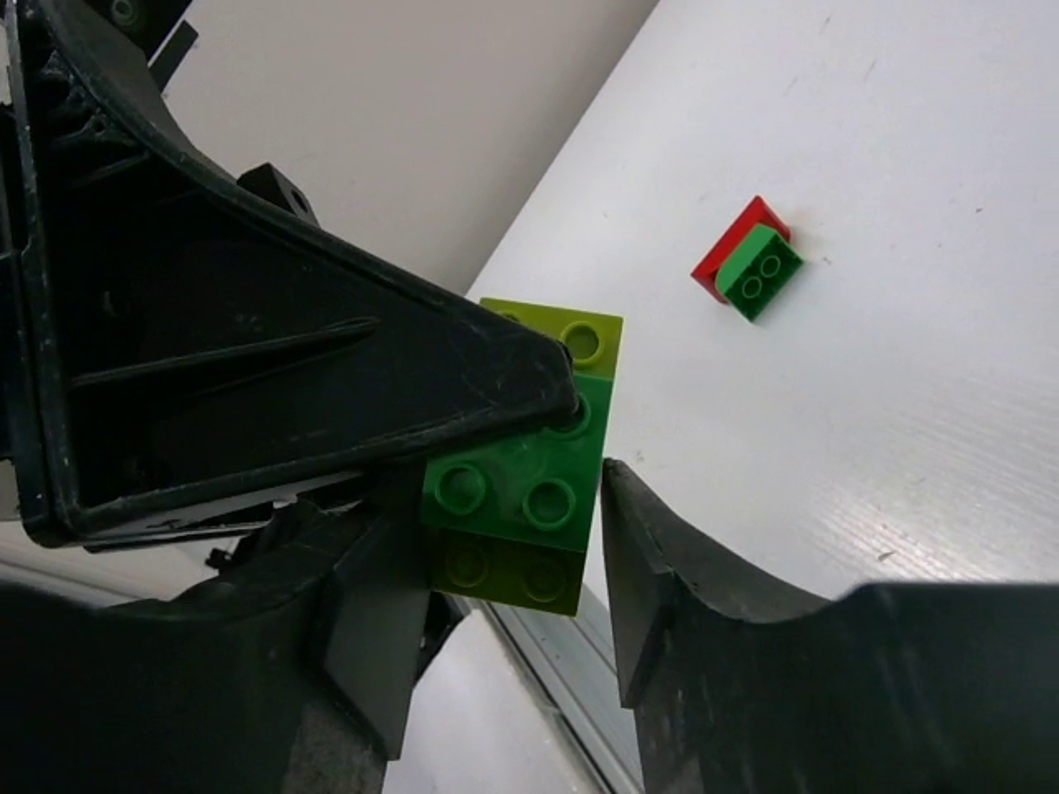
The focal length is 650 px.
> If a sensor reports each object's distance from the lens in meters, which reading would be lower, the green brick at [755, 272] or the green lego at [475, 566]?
the green lego
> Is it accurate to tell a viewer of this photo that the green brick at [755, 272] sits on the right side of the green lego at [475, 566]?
yes
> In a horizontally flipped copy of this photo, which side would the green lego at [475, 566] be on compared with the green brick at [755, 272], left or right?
right
